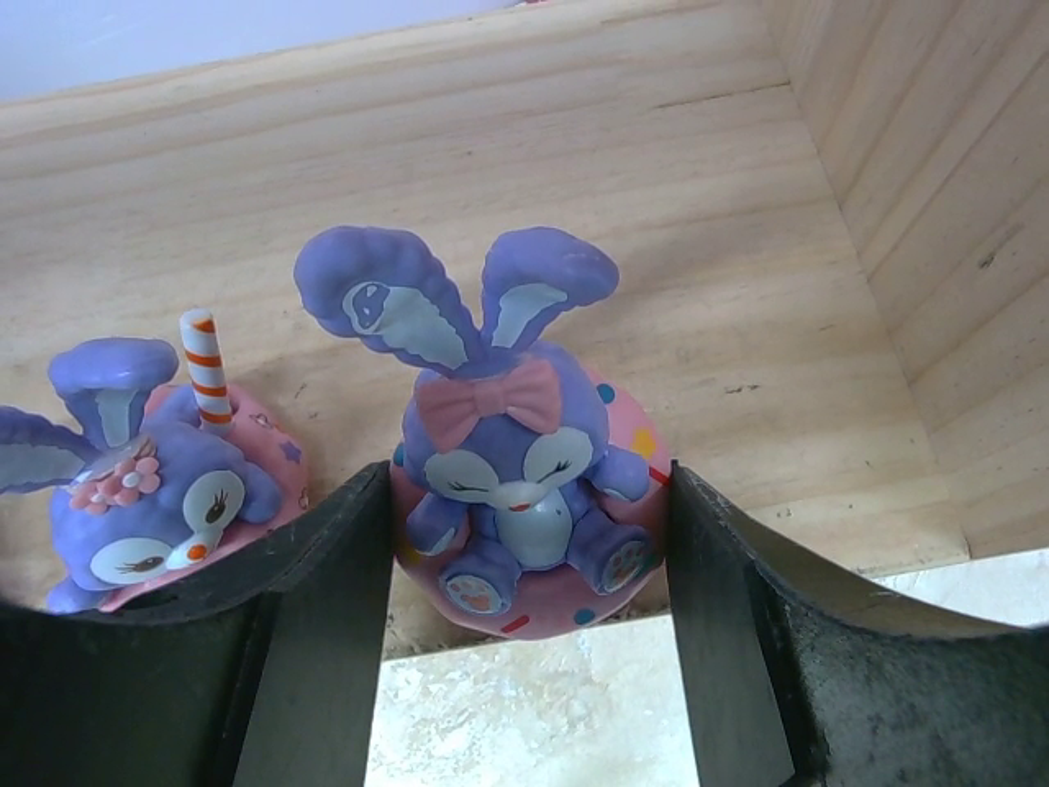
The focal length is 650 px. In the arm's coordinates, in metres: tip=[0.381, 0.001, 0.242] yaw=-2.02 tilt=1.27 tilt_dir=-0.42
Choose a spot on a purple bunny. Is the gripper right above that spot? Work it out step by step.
Purple bunny: pixel (151, 491)
Spot straight below the gripper: (531, 481)
Gap right in the picture ≈ -0.063 m
Gap up in the picture ≈ -0.012 m
Picture right, in the arm's axes = (cos(yaw), sin(yaw)) = (cos(-2.02), sin(-2.02)) = (-0.434, -0.901)
Picture up, in the arm's axes = (-sin(yaw), cos(yaw)) = (0.901, -0.434)
Move = gap right * picture right + gap up * picture up = -0.063 * (-0.434, -0.901) + (-0.012) * (0.901, -0.434) = (0.017, 0.062) m
Target = tip + move = (0.381, 0.001) + (0.017, 0.062) = (0.398, 0.063) m
Distance to move = sqrt(0.017^2 + 0.062^2) = 0.064 m
Lined up (within 0.02 m)? 0.064 >= 0.02, so no
